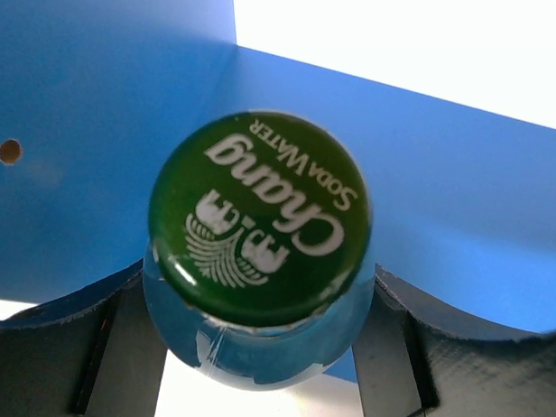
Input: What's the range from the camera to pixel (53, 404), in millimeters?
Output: About 65 millimeters from the camera.
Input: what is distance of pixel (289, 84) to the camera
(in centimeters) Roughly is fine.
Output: I'd estimate 25 centimeters.
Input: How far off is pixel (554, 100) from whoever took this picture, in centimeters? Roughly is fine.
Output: 25 centimeters from the camera.
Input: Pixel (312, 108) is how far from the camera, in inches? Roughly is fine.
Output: I'd estimate 10 inches.
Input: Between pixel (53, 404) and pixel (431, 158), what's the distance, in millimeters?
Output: Around 236 millimeters, point to point.
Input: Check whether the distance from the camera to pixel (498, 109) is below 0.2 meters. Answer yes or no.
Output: No.
